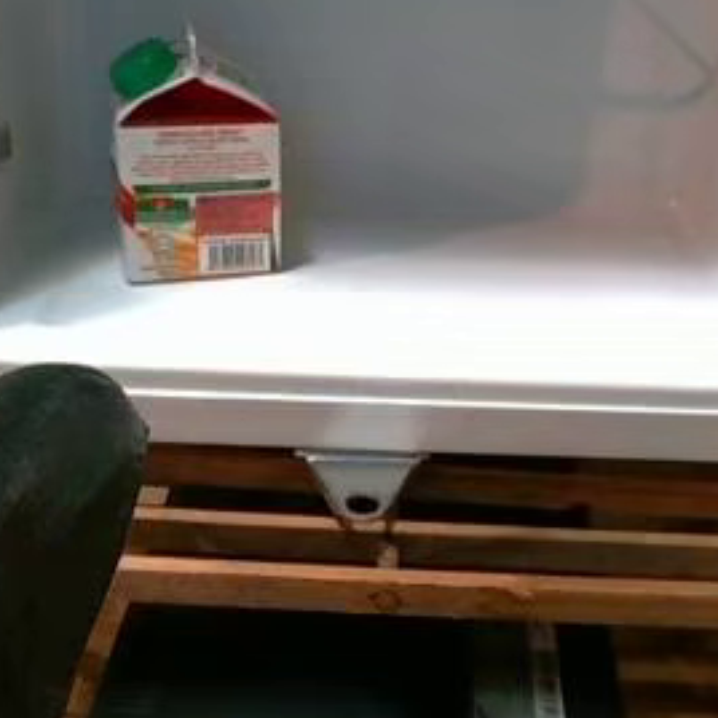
The estimate for the length of the small carton is 10.5 cm.
Measured across, the small carton comes to 6.7 cm.
Of the wooden rack at [695, 561] and the small carton, the more remote from the camera is the small carton.
The vector from the small carton at [194, 135] to the wooden rack at [695, 561] has a length of 26.1 cm.
